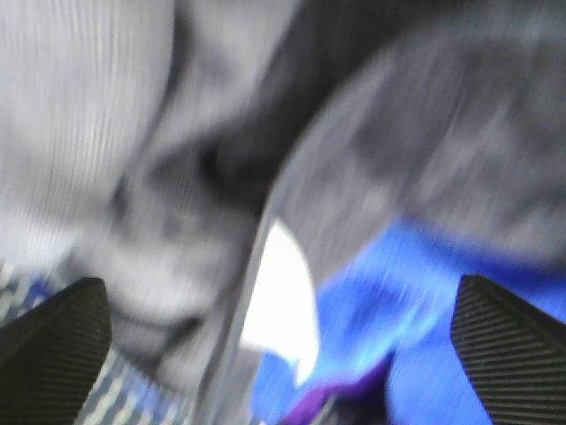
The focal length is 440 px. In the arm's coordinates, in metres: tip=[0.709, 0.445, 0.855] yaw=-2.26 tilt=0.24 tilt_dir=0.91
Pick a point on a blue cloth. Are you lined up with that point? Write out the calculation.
Blue cloth: pixel (398, 301)
Spot straight below the gripper: (303, 248)
Offset right in the image ≈ 0.035 m
Offset up in the image ≈ -0.022 m
Image right, in the arm's axes = (cos(yaw), sin(yaw)) = (cos(-2.26), sin(-2.26)) = (-0.636, -0.772)
Image up, in the arm's axes = (-sin(yaw), cos(yaw)) = (0.772, -0.636)
Move = offset right × image right + offset up × image up = 0.035 × (-0.636, -0.772) + (-0.022) × (0.772, -0.636) = (-0.039, -0.013) m
Goal = tip + move = (0.709, 0.445) + (-0.039, -0.013) = (0.670, 0.432) m
Distance to move = √((-0.039)² + (-0.013)²) = 0.041 m
Lined up (within 0.02 m)? 0.041 ≥ 0.02, so no
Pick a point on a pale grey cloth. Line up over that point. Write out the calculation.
Pale grey cloth: pixel (62, 133)
Spot straight below the gripper: (303, 248)
Offset right in the image ≈ -0.064 m
Offset up in the image ≈ 0.043 m
Image right, in the arm's axes = (cos(yaw), sin(yaw)) = (cos(-2.26), sin(-2.26)) = (-0.636, -0.772)
Image up, in the arm's axes = (-sin(yaw), cos(yaw)) = (0.772, -0.636)
Move = offset right × image right + offset up × image up = -0.064 × (-0.636, -0.772) + 0.043 × (0.772, -0.636) = (0.074, 0.022) m
Goal = tip + move = (0.709, 0.445) + (0.074, 0.022) = (0.783, 0.467) m
Distance to move = √(0.074² + 0.022²) = 0.077 m
Lined up before moving (within 0.02 m)? 0.077 ≥ 0.02, so no
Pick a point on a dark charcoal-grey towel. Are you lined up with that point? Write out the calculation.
Dark charcoal-grey towel: pixel (424, 150)
Spot straight below the gripper: (303, 248)
Offset right in the image ≈ 0.037 m
Offset up in the image ≈ 0.034 m
Image right, in the arm's axes = (cos(yaw), sin(yaw)) = (cos(-2.26), sin(-2.26)) = (-0.636, -0.772)
Image up, in the arm's axes = (-sin(yaw), cos(yaw)) = (0.772, -0.636)
Move = offset right × image right + offset up × image up = 0.037 × (-0.636, -0.772) + 0.034 × (0.772, -0.636) = (0.003, -0.050) m
Goal = tip + move = (0.709, 0.445) + (0.003, -0.050) = (0.712, 0.395) m
Distance to move = √(0.003² + (-0.050)²) = 0.050 m
Lined up (within 0.02 m)? 0.050 ≥ 0.02, so no
